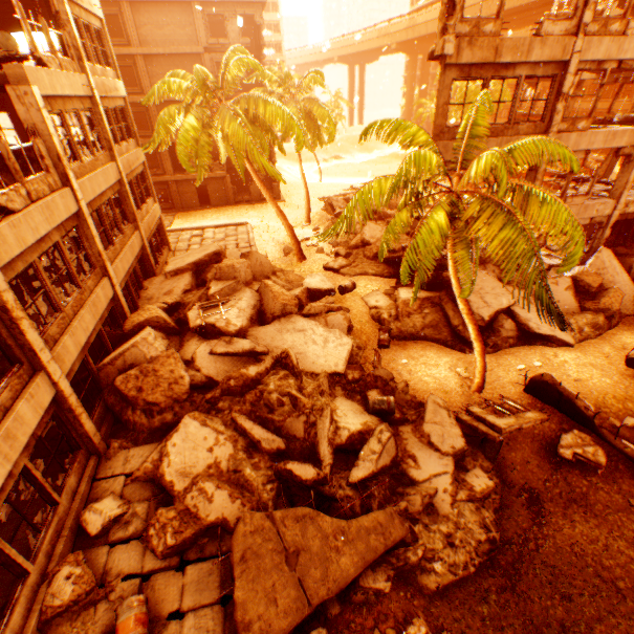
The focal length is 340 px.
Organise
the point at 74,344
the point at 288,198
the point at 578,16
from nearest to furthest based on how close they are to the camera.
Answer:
the point at 74,344 → the point at 578,16 → the point at 288,198

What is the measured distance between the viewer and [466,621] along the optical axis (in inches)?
276

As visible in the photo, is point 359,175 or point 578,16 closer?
point 578,16

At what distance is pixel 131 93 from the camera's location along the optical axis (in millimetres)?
27586

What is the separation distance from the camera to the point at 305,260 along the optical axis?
20733mm

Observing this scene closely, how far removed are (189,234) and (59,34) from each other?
571 inches

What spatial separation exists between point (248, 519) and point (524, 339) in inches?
478

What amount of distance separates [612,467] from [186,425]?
11.9 metres

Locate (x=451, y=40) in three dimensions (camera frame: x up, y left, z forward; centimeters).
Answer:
(890, -432, 1064)

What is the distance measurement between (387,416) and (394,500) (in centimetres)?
243

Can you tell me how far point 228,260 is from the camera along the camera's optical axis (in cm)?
1506

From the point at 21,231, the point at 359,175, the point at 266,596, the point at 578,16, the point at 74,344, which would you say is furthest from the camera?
the point at 359,175

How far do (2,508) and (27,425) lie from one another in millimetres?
3169

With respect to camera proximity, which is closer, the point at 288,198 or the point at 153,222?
the point at 153,222

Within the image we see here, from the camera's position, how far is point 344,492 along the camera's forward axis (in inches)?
324

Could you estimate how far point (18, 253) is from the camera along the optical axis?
7.55 m

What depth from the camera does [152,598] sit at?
23.2ft

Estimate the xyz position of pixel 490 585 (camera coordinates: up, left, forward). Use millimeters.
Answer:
(-6132, -3985, 7667)

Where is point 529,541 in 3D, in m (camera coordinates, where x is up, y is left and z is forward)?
(-5.50, -5.23, 8.21)

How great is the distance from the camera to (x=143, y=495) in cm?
873

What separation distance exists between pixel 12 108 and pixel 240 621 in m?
22.9

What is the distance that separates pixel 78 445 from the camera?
897 cm

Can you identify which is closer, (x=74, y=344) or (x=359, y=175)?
(x=74, y=344)
